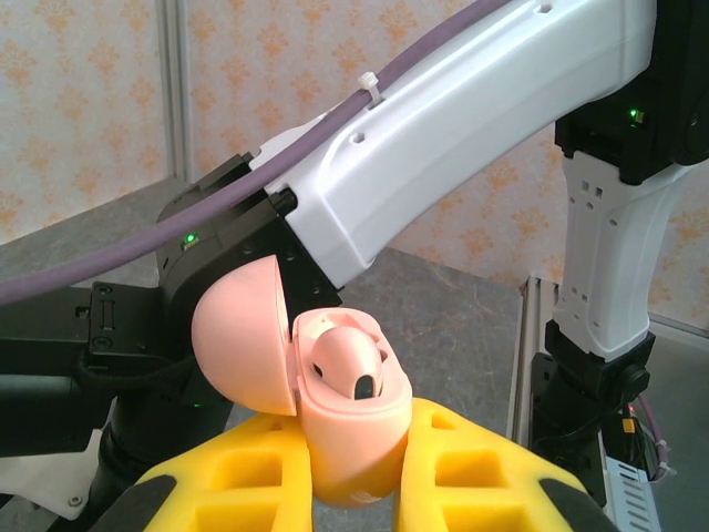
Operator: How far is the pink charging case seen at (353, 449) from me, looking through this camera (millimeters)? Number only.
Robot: 70
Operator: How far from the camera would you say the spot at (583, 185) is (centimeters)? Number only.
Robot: 29.2
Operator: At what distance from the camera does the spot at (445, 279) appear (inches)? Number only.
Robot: 27.7
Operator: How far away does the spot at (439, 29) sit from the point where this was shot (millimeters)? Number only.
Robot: 185
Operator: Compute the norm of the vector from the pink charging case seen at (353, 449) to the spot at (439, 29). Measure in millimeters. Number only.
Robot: 178
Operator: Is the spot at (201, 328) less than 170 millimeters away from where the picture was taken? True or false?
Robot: True.
